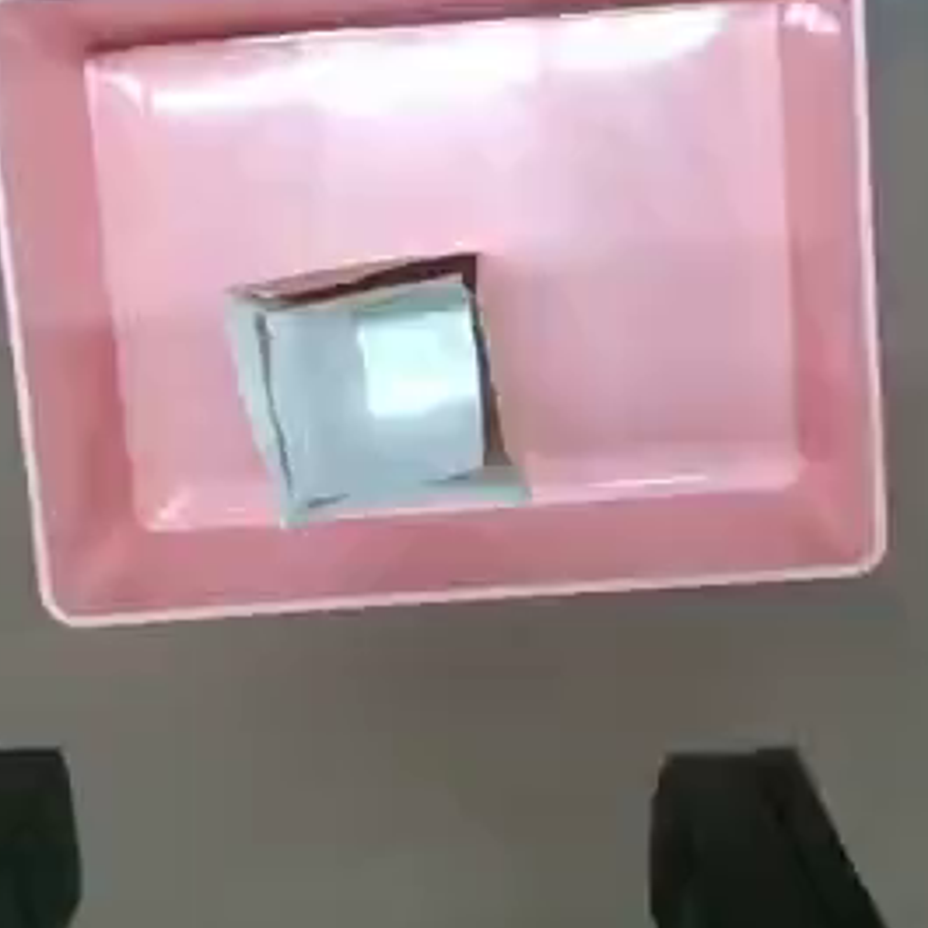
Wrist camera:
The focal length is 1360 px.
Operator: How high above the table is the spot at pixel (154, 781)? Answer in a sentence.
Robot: Its height is 0.0 inches.
